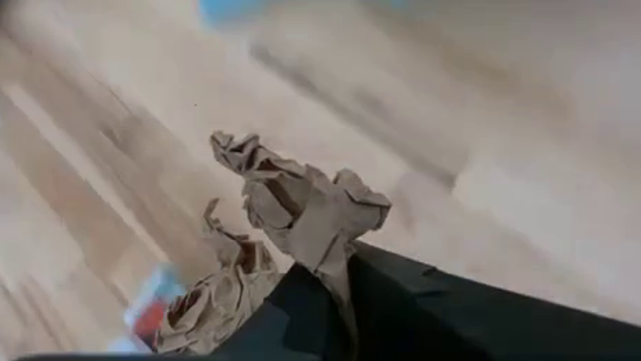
(1) Estimate the camera's range to point column 531, row 275.
Solution: 0.281 m
(2) Determine the distance from point column 461, row 91 to point column 563, row 188.
Solution: 0.089 m
(3) What's the distance to point column 566, row 167 from the camera position?
Solution: 0.287 m
(4) What distance is point column 461, row 91 from the camera at?
Solution: 0.316 m
(5) Say the depth of point column 52, row 286.
Solution: 0.390 m
